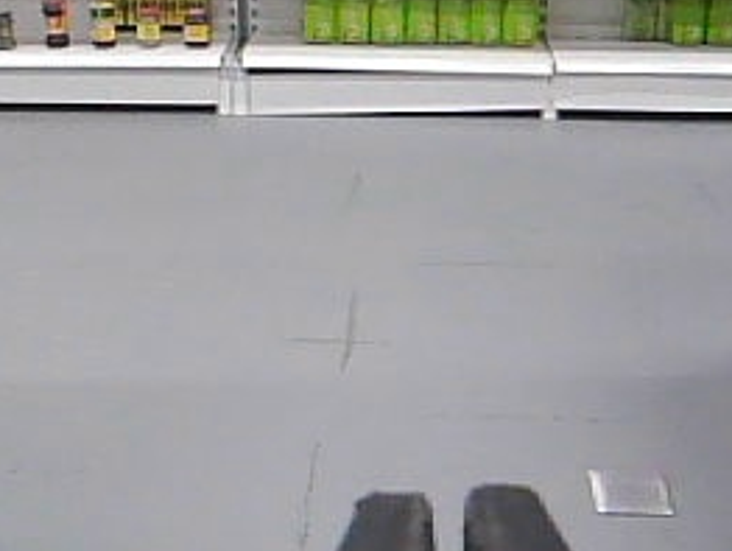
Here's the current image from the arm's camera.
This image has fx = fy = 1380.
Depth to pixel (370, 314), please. 104.4 in
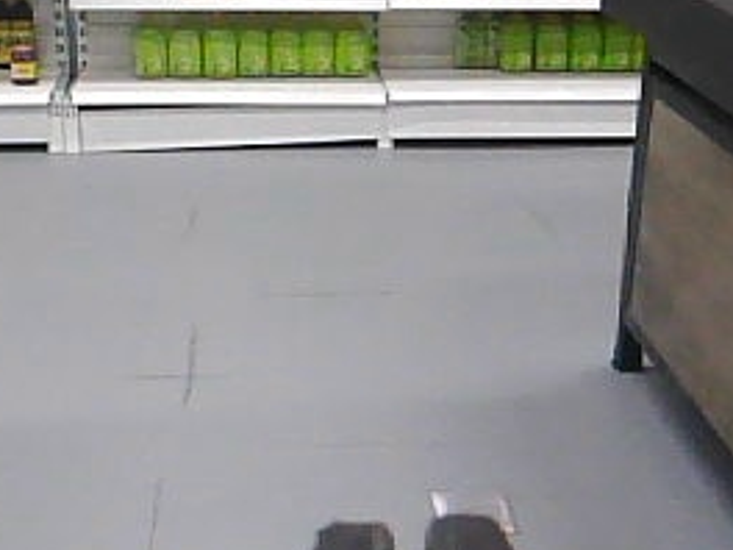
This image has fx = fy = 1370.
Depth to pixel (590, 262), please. 122.7 in
